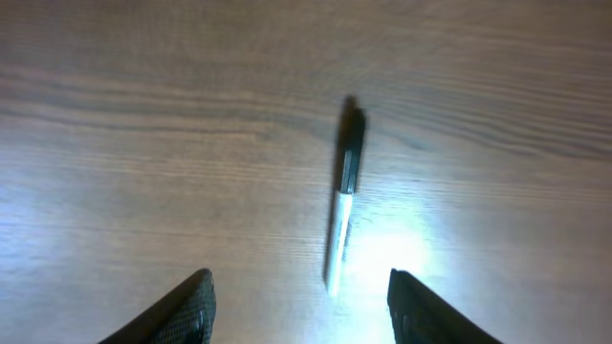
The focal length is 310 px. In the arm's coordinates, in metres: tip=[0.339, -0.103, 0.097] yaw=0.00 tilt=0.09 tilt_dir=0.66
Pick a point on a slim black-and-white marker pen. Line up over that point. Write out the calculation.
Slim black-and-white marker pen: pixel (344, 201)
Where the gripper would land: (292, 164)
Gap right in the picture ≈ 0.032 m
Gap up in the picture ≈ -0.021 m
Picture right, in the arm's axes = (cos(yaw), sin(yaw)) = (cos(0.00), sin(0.00)) = (1.000, 0.000)
Picture up, in the arm's axes = (-sin(yaw), cos(yaw)) = (0.000, 1.000)
Move = gap right · picture right + gap up · picture up = 0.032 · (1.000, 0.000) + (-0.021) · (0.000, 1.000) = (0.032, -0.021) m
Goal = tip + move = (0.339, -0.103) + (0.032, -0.021) = (0.371, -0.124) m
Distance to move = √(0.032² + (-0.021)²) = 0.038 m
Lined up already (within 0.02 m)? 0.038 ≥ 0.02, so no
